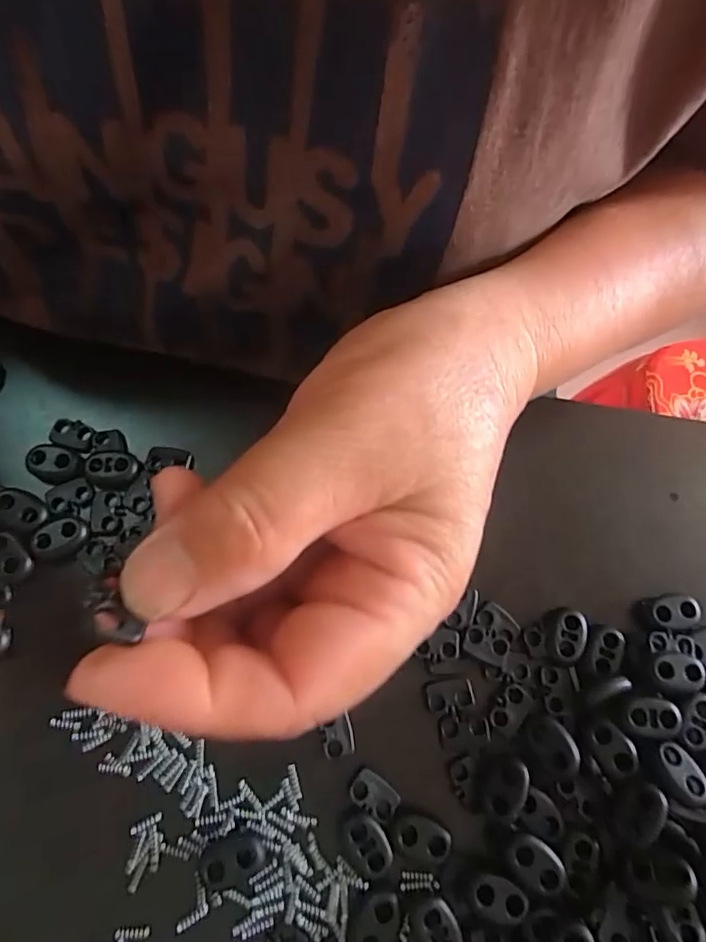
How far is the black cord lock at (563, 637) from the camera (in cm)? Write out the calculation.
Endpoints: (565, 608), (565, 666)
Actual size ≈ 2.2 cm
Apparent size = 666 - 608 = 58 px
Focal length ≈ 540 px
Depth = focal length * actual size / apparent size = 540 * 2.2 / 58 = 20.5 cm
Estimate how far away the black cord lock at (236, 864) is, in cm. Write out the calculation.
Endpoints: (199, 860), (266, 860)
Actual size ≈ 2.3 cm
Apparent size = 266 - 199 = 67 px
Depth = focal length * actual size / apparent size = 540 * 2.3 / 67 = 18.5 cm
